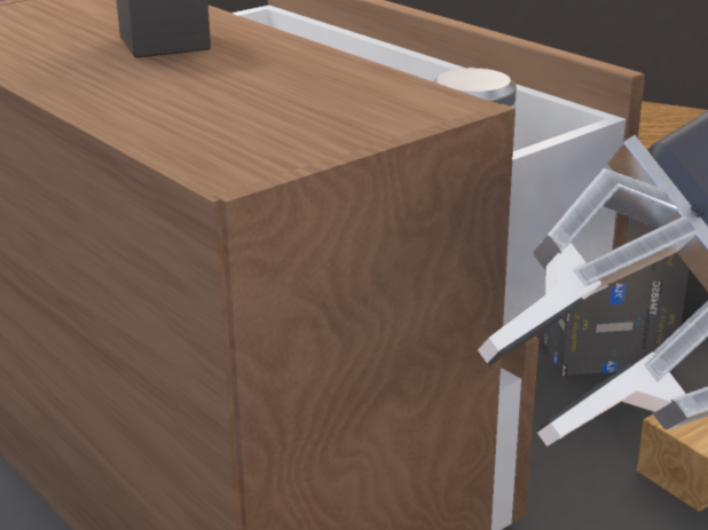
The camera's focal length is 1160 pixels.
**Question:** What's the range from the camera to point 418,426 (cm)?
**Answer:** From the lens, point 418,426 is about 65.5 cm away.

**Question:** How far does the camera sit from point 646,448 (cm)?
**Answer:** In camera coordinates, point 646,448 has a depth of 83.6 cm.

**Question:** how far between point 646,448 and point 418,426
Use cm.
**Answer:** The distance of point 646,448 from point 418,426 is about 25.5 cm.

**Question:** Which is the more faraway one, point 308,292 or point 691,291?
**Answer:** In this photo, of point 308,292 and point 691,291, the more distant one is point 691,291.

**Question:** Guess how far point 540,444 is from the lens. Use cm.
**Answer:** Point 540,444 appears at a camera distance of 88.2 cm.

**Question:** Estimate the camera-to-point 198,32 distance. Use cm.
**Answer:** The range from the camera to point 198,32 is 70.7 cm.

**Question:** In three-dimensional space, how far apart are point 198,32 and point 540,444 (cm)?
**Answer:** A straight line from point 198,32 to point 540,444 would be 40.6 cm long.

